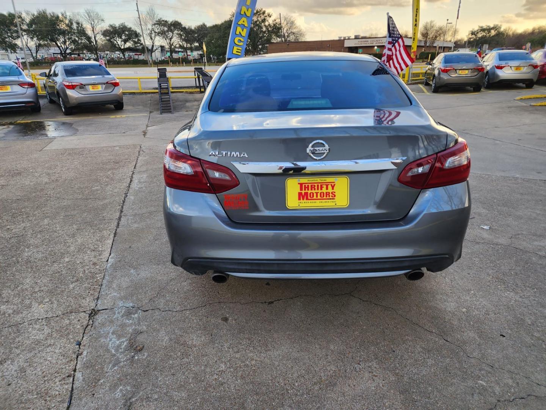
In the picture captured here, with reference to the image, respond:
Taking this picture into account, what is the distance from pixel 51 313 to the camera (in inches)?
104

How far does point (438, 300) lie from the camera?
2.72 m

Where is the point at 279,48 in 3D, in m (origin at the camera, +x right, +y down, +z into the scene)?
(1.07, -26.60, 64.69)

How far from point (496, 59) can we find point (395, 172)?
16239 millimetres

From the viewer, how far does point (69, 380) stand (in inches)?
81.7

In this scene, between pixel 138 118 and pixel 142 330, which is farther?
pixel 138 118

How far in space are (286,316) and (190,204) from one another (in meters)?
1.03

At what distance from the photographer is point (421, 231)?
2.06m

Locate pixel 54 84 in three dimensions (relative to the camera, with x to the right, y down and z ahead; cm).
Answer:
(-719, -395, 1245)

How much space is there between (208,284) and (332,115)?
162cm

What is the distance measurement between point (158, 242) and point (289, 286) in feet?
4.66

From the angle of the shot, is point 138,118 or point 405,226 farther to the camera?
point 138,118

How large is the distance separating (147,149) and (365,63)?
5.28 meters

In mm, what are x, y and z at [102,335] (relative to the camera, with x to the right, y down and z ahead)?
(-1089, 830, 2418)

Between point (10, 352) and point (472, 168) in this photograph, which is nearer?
point (10, 352)

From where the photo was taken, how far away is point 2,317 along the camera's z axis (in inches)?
102

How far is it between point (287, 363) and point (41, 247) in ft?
8.83

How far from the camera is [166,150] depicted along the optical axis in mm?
2291

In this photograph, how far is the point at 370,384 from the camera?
2.03m

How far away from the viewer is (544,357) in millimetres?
2162

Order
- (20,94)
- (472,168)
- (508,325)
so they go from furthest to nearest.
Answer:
1. (20,94)
2. (472,168)
3. (508,325)

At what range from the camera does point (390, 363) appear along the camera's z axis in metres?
2.17

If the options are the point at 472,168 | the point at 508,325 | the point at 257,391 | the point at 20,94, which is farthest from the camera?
the point at 20,94
